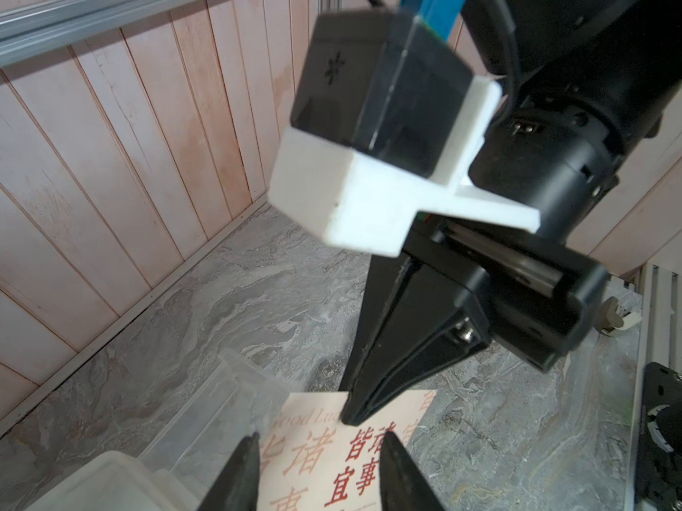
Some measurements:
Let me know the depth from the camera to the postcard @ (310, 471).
129mm

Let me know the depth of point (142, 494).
202mm

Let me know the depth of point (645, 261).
653mm

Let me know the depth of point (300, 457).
123mm

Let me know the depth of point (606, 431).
457mm

